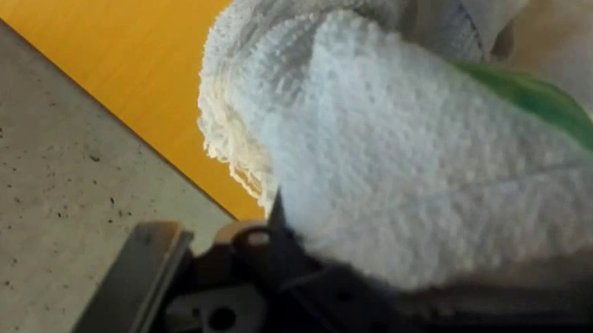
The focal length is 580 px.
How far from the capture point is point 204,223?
69.4 cm

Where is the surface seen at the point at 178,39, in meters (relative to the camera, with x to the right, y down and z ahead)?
(-0.114, -0.125, 0.567)

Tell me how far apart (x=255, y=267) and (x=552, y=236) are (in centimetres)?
5.7

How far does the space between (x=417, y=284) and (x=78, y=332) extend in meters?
0.058

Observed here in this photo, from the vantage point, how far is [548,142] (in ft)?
0.384

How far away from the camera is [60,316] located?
0.539 m

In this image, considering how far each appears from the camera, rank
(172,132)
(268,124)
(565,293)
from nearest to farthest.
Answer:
(565,293)
(268,124)
(172,132)

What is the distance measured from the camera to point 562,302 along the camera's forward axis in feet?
0.363

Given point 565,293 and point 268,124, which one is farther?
point 268,124

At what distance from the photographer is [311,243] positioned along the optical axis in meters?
0.120

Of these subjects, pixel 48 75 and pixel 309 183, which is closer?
pixel 309 183

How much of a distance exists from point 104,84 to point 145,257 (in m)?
0.563

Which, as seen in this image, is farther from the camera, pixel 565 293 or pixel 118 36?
pixel 118 36

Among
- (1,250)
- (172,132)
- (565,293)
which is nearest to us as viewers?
(565,293)

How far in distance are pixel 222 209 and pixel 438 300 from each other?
612 mm

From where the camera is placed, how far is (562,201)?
0.360 feet

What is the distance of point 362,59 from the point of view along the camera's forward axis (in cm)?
13.4

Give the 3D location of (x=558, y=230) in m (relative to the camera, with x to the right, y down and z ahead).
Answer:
(0.050, 0.012, 0.108)

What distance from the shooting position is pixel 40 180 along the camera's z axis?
0.580 metres

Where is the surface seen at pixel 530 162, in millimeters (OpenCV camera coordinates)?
(48, -1, 115)

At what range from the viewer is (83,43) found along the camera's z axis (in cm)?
60.8

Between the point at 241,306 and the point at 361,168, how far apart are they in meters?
0.037

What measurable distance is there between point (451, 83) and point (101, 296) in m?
0.082
